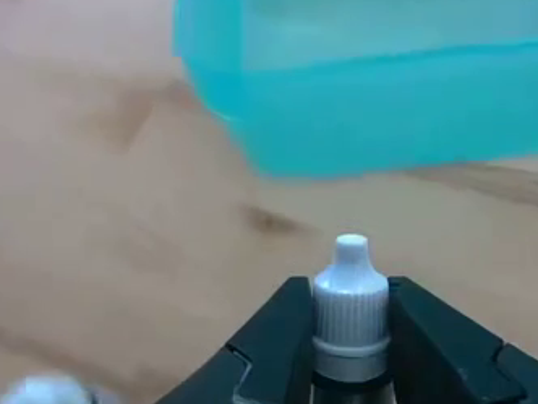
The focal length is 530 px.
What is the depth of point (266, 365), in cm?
6.9
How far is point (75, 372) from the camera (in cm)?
17.3
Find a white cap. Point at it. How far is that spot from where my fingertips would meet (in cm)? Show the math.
Where the fingertips would meet: at (358, 308), depth ≈ 10.9 cm
White cap: at (352, 338), depth ≈ 9.7 cm
Ahead = object depth − fingertip depth = 9.7 − 10.9 = -1.2 cm
Right of the fingertips ≈ -0.2 cm
Down from the fingertips ≈ 0.3 cm
Straight-line distance = √(ahead² + right² + down²) = √((-1.2)² + (-0.2)² + 0.3²) = 1.3 cm
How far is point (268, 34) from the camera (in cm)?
23.1
